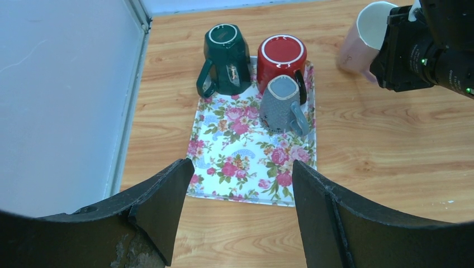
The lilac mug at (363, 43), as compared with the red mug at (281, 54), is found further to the right in the image.
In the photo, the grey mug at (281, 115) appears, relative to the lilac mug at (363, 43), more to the left.
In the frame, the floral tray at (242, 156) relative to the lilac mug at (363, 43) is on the left.
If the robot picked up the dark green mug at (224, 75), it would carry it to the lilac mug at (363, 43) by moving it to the right in the frame.
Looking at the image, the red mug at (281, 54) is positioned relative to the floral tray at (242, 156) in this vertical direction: up.
